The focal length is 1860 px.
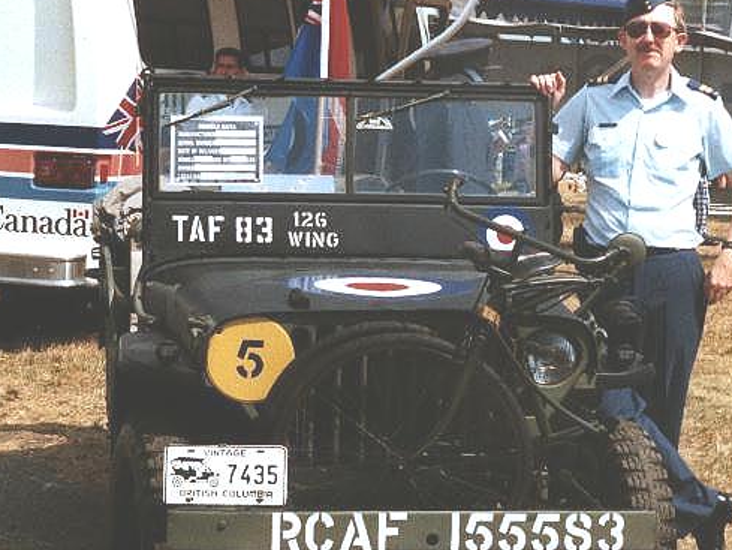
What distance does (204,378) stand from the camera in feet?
16.3

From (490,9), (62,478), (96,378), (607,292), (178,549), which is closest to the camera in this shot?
(178,549)

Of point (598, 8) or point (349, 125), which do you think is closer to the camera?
point (349, 125)

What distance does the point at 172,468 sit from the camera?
191 inches

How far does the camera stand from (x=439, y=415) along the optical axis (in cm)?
492

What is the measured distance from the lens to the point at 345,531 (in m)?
4.76

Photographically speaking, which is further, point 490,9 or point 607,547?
point 490,9

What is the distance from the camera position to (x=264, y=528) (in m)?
4.74

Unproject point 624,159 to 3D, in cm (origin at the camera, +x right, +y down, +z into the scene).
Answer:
(83, -37, 598)

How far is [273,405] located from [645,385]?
1.21 m

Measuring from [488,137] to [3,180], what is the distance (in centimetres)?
518

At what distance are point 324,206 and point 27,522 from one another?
1.80m

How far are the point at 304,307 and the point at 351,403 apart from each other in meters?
0.29

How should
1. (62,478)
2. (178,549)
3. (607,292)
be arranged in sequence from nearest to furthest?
(178,549)
(607,292)
(62,478)

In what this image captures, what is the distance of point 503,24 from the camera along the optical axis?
14.2 metres

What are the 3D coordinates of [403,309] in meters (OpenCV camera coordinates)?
(0.10, 0.09, 4.98)

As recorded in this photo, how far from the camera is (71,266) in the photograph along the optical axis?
35.0 ft

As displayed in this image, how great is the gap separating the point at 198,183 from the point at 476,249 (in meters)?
1.45

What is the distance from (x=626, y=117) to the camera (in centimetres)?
600

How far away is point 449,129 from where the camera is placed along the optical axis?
6.37m

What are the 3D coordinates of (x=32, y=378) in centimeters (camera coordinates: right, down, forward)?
(-185, 57, 1030)

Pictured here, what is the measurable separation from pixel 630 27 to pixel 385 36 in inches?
300

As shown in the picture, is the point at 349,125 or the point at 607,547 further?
the point at 349,125
